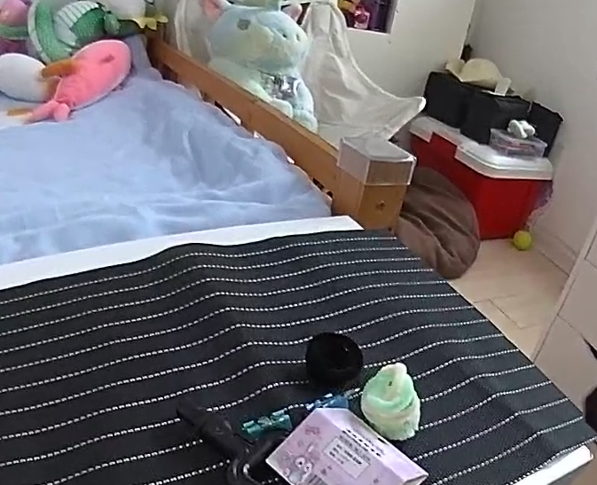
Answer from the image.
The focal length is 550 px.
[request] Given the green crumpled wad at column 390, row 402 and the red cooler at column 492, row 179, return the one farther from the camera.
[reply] the red cooler
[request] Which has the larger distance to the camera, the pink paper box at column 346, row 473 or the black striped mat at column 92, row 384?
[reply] the black striped mat
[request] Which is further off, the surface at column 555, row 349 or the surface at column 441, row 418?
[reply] the surface at column 555, row 349
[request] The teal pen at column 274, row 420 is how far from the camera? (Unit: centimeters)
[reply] roughly 29.3 centimeters
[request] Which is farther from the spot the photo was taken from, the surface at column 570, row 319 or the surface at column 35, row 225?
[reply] the surface at column 570, row 319
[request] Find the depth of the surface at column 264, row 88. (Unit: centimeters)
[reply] roughly 124.3 centimeters
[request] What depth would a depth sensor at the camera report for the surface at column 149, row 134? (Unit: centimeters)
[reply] roughly 93.7 centimeters
